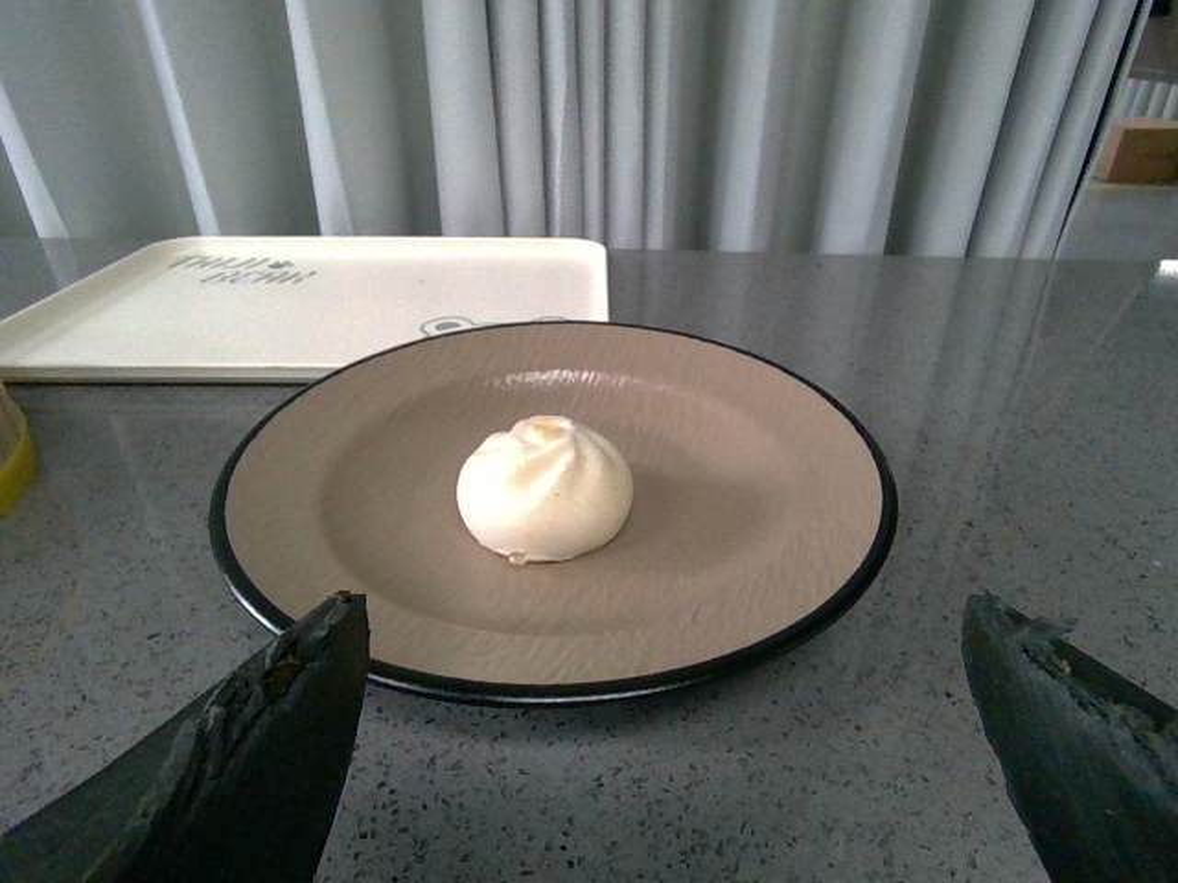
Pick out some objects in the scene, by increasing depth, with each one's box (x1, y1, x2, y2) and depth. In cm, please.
brown plate: [210, 322, 896, 705]; 25.4 cm
yellow and brown object: [0, 381, 35, 517]; 31.7 cm
cream plastic tray: [0, 237, 609, 383]; 51.0 cm
gray curtain: [0, 0, 1141, 256]; 61.0 cm

